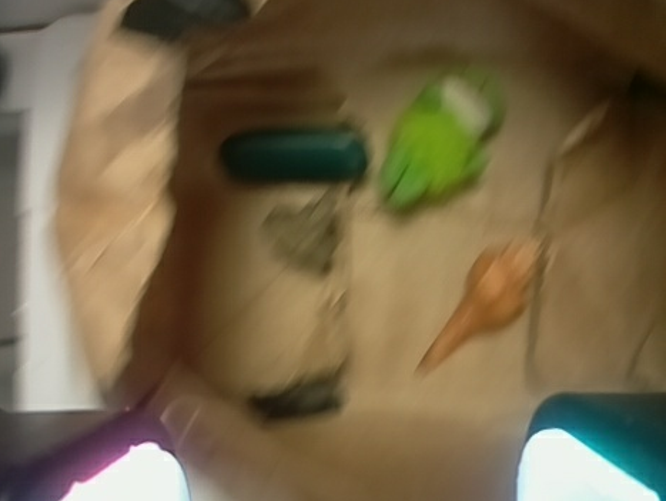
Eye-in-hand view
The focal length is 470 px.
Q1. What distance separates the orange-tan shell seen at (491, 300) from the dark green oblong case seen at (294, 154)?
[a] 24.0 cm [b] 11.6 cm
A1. b

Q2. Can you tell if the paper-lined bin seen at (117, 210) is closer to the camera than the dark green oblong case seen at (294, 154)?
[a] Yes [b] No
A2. a

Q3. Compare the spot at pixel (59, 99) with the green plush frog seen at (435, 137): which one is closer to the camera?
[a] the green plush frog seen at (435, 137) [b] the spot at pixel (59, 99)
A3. a

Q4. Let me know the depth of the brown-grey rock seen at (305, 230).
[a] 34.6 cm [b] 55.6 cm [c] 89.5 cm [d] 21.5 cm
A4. d

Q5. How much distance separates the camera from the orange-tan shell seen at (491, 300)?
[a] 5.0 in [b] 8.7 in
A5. b

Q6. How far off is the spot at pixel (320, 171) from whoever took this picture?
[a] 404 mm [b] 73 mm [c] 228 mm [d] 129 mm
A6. c

